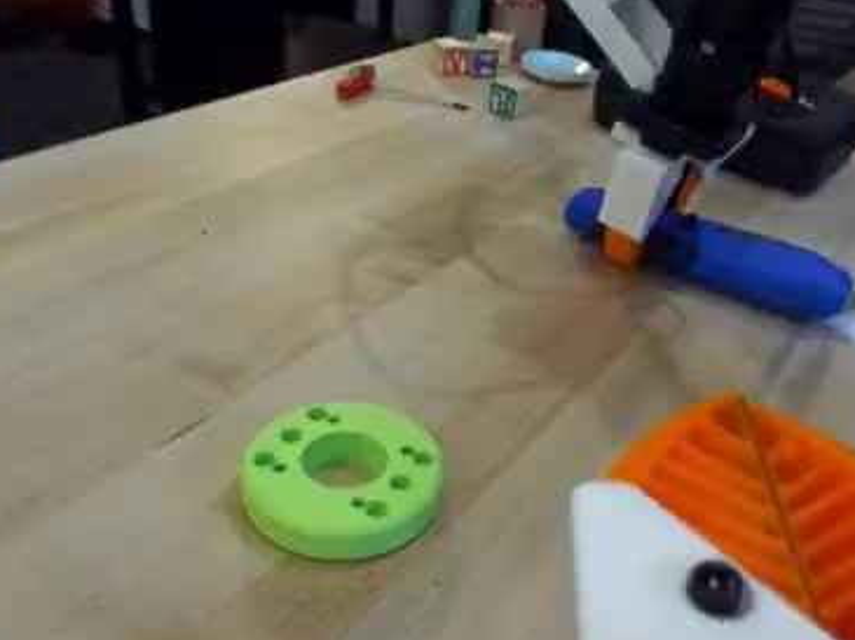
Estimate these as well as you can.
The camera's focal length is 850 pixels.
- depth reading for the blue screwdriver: 0.57 meters.
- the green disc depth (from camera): 0.40 meters.
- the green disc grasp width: 0.09 meters.
